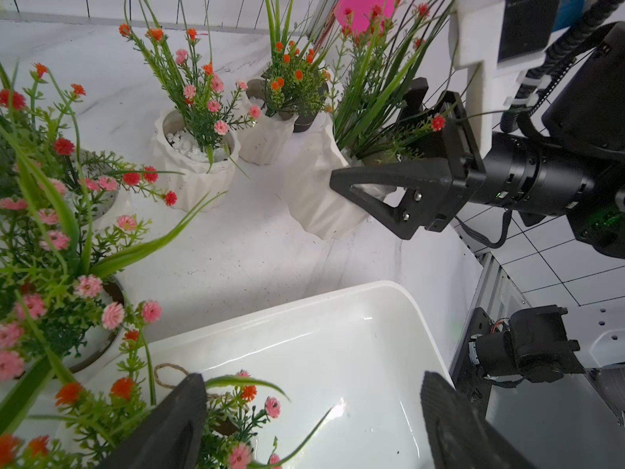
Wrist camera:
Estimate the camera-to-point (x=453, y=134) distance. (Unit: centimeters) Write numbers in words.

nineteen centimetres

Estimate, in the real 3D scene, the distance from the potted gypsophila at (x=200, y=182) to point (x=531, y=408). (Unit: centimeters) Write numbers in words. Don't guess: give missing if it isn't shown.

sixty-six centimetres

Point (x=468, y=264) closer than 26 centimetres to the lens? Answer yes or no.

no

